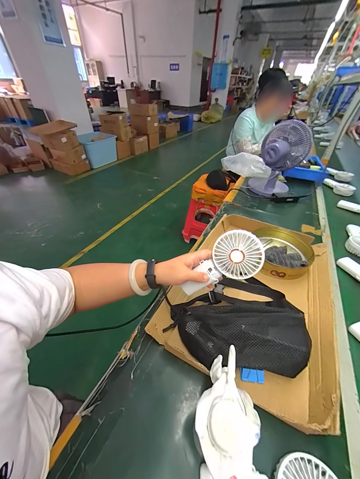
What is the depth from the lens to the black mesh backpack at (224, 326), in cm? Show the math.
Opposite edges: (163, 329), (311, 344)
Real size across the view ≈ 34.8 cm
Size in pixels = √((311 − 163)² + (344 − 329)²) = 149 px
Focal length ≈ 180 px
Depth = focal length × real size ÷ size in pixels = 180 × 34.8 ÷ 149 = 42.0 cm
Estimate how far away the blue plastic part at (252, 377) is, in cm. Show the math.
Opposite edges: (240, 374), (264, 377)
Real size across the view ≈ 4.7 cm
Size in pixels = √((264 − 240)² + (377 − 374)²) = 24 px
Depth = focal length × real size ÷ size in pixels = 180 × 4.7 ÷ 24 = 35.2 cm
